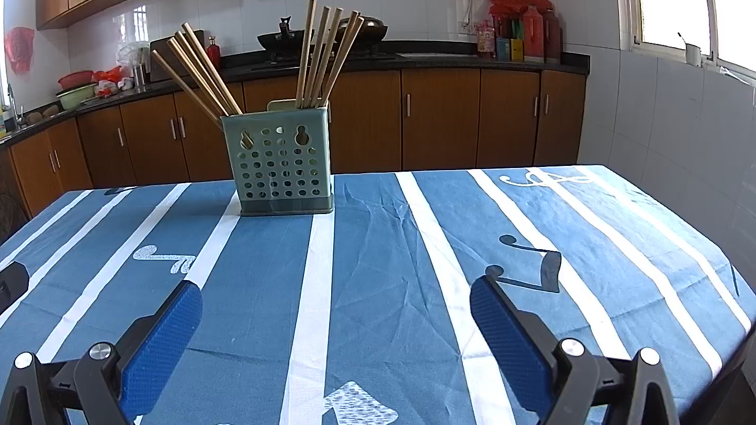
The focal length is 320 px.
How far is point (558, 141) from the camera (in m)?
1.57
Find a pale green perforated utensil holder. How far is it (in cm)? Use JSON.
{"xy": [278, 149], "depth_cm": 39.7}
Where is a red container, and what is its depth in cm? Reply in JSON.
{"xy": [533, 24], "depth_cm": 146.1}
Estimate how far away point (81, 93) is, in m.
1.69
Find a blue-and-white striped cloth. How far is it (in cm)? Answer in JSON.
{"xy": [336, 390], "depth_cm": 19.7}
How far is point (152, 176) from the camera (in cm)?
164.8
